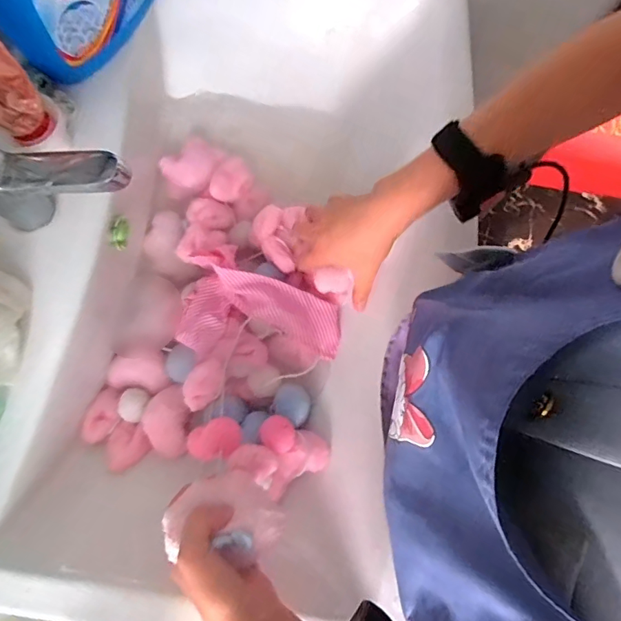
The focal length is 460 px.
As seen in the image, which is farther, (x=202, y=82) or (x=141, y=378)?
(x=202, y=82)

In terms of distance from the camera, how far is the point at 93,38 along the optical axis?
1.564 ft

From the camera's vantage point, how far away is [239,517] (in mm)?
356

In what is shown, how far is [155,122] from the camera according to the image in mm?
589

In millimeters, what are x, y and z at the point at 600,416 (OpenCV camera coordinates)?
(108, 39, 173)

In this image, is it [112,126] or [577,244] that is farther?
[112,126]

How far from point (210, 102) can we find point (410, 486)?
0.534 metres

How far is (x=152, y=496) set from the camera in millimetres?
488

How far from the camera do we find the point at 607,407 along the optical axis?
17.2cm

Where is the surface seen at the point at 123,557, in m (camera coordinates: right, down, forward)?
(-0.175, 0.231, 0.435)

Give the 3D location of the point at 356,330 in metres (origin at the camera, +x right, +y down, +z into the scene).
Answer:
(0.052, 0.022, 0.524)

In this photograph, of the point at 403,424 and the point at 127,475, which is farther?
the point at 127,475

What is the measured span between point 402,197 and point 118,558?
1.376ft

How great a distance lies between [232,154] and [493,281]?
422 millimetres

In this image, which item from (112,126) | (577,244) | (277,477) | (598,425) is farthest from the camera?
(112,126)

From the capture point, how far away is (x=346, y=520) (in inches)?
17.93

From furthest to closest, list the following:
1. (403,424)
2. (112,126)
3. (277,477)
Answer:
(112,126), (277,477), (403,424)

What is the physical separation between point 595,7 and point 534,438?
0.572 metres

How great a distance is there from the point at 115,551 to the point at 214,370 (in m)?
0.191

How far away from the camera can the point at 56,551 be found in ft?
1.383

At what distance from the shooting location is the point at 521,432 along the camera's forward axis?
202mm

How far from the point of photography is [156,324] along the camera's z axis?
0.560 m

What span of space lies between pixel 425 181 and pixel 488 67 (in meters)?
0.343
